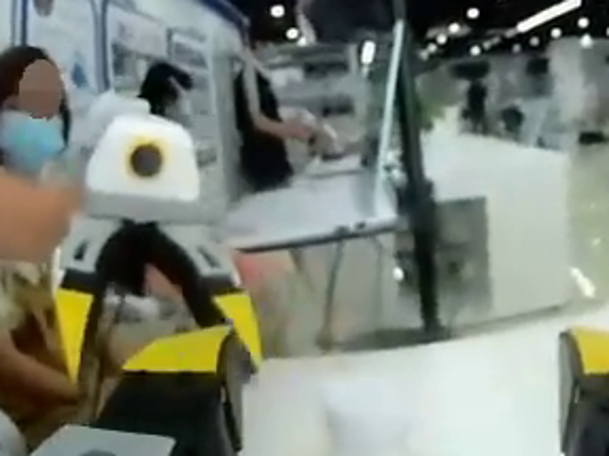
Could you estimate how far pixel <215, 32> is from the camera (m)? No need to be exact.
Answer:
4.33m
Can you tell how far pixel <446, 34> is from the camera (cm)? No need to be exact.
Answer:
417cm
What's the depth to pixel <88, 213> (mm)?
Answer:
274mm
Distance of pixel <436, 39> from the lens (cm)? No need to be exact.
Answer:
420cm
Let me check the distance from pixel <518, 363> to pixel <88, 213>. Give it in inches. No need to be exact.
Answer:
17in
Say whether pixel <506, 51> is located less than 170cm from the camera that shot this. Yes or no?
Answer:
no
